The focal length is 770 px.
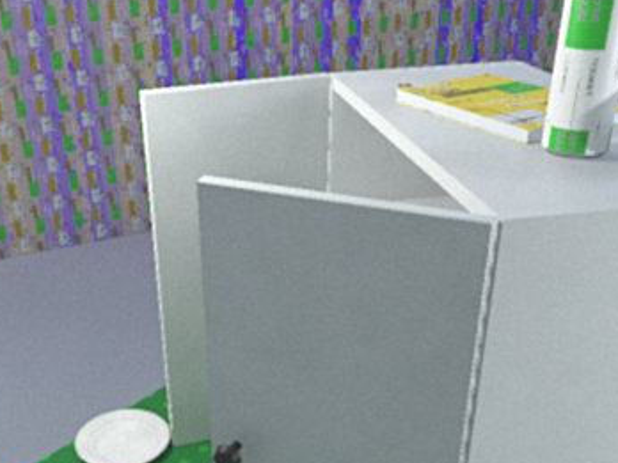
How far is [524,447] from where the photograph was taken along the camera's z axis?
654 millimetres

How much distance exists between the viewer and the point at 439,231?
1.880 feet

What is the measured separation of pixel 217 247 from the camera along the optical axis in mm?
654

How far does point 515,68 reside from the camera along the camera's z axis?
1.014 metres

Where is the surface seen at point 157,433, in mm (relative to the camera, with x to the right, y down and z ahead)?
(-231, 309, 1138)

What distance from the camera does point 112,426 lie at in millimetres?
1156

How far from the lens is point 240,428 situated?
72.2 cm

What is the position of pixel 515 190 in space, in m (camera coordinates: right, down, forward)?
(0.156, -0.029, 0.615)

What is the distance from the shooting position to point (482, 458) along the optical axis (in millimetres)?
648

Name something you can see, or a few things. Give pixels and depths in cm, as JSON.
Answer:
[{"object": "plate", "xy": [123, 439], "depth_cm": 113.5}]

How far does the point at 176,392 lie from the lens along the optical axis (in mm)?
1089
